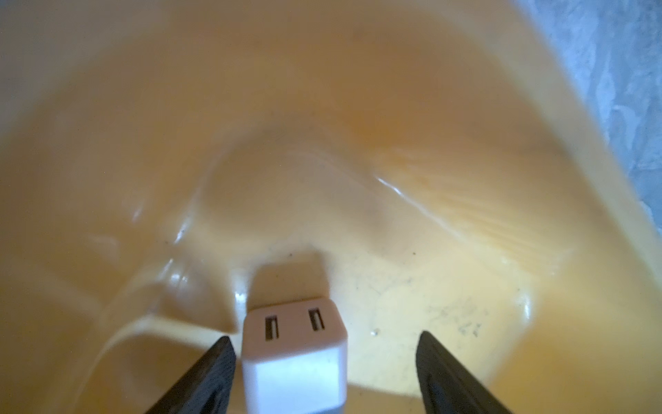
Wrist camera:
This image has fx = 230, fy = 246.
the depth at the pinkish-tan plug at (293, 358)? 8.1 centimetres
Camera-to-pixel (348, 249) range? 10.4 centimetres
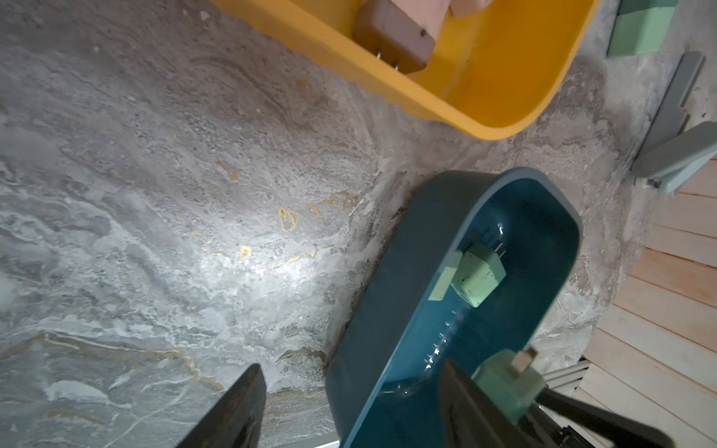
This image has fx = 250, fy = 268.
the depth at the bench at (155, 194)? 12.9 centimetres
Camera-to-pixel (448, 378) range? 8.5 centimetres
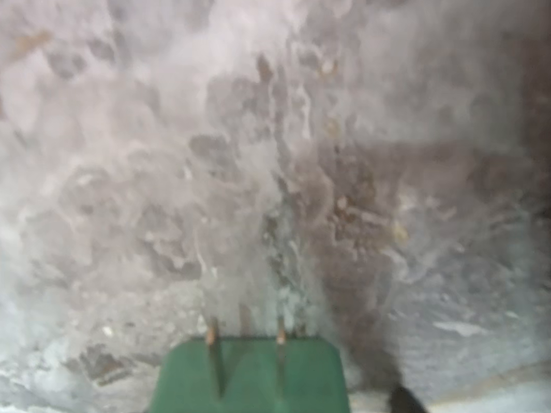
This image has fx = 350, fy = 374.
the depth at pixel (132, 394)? 9.2 centimetres
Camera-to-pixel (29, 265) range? 7.4 centimetres
